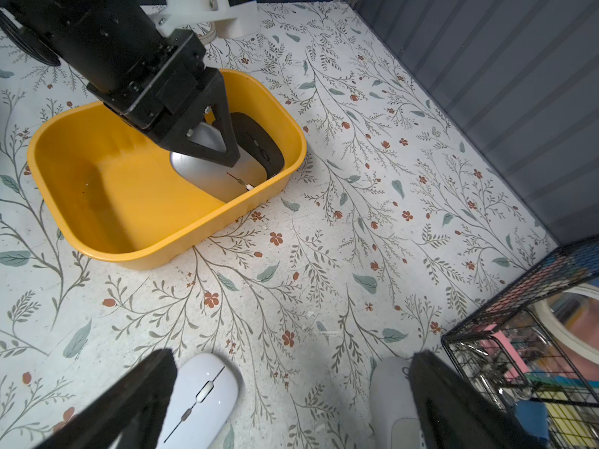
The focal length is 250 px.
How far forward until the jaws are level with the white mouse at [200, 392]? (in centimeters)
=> 6.3 cm
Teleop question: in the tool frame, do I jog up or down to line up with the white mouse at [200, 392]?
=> down
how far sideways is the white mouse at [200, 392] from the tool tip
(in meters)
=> left: 0.079 m
